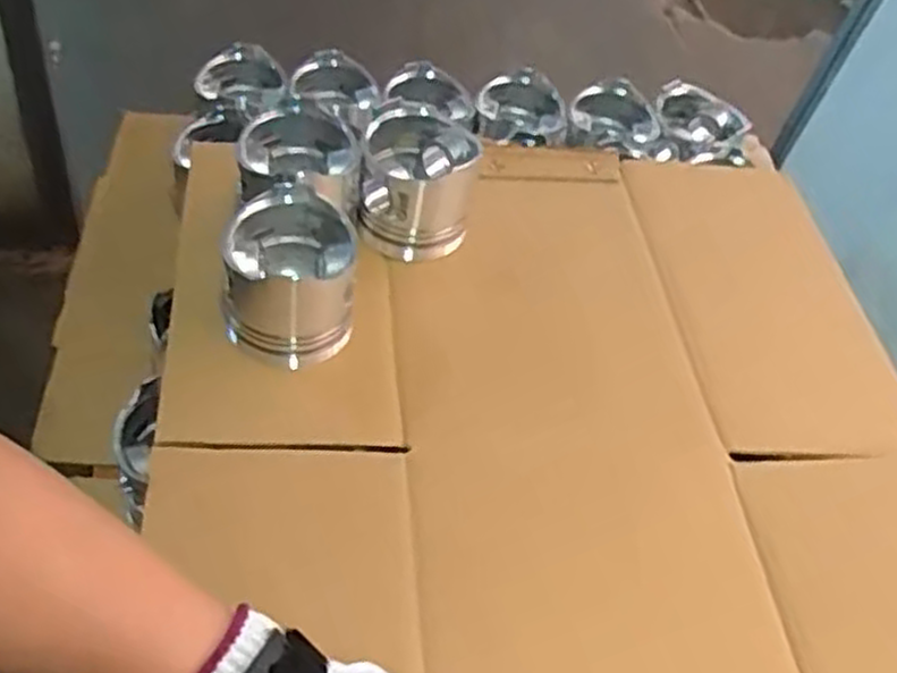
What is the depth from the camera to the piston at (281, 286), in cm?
61.2
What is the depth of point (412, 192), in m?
0.647
